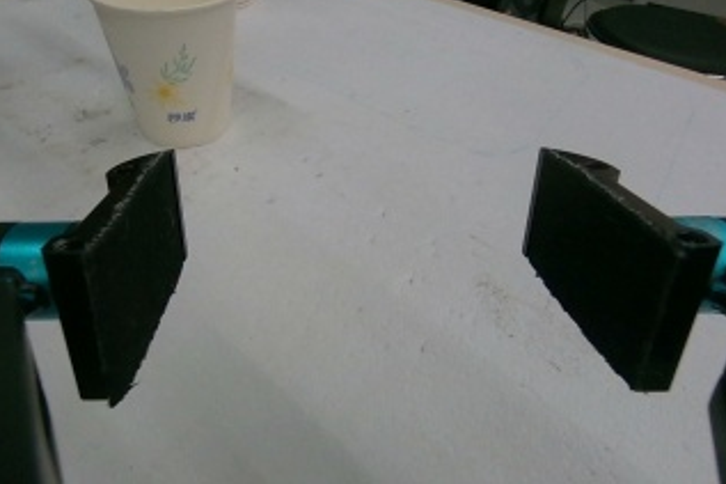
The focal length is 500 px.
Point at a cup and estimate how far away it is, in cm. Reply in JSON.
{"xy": [163, 51], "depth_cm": 23.7}
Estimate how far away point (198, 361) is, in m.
0.182
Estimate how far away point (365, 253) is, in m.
0.225
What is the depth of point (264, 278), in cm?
21.2
